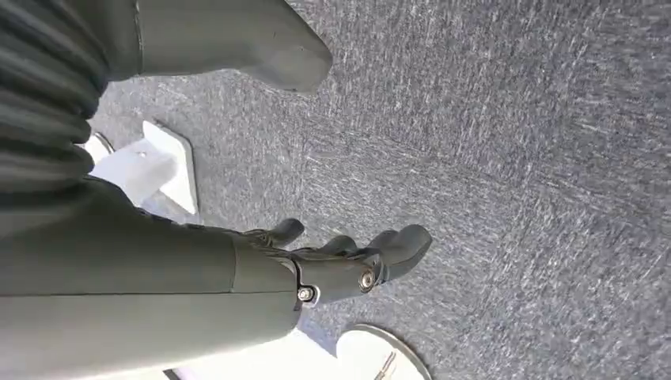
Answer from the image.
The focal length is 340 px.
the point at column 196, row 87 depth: 1016mm.
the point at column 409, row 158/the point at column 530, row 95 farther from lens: The point at column 409, row 158.
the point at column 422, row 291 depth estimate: 810mm.
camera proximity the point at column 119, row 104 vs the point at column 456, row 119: The point at column 456, row 119.
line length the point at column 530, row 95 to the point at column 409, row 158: 241mm.
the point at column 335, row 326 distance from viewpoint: 1069mm.
